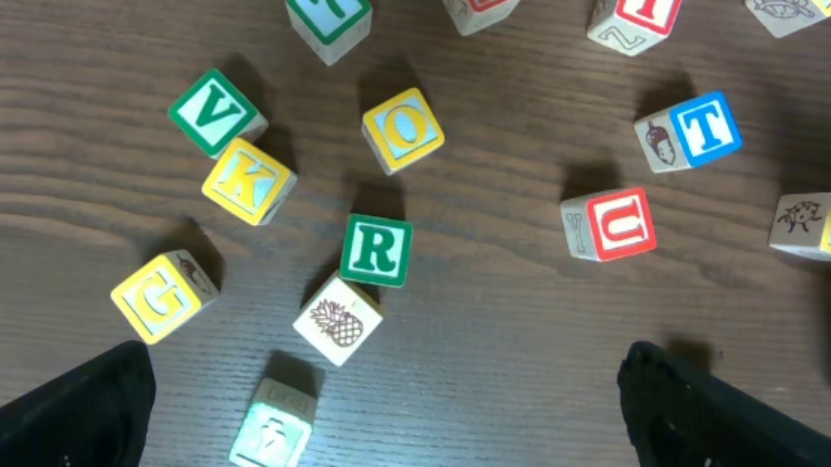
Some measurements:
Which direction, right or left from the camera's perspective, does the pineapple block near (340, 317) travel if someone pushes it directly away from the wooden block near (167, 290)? Right
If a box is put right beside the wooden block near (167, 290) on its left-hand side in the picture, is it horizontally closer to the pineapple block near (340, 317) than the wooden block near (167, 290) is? No
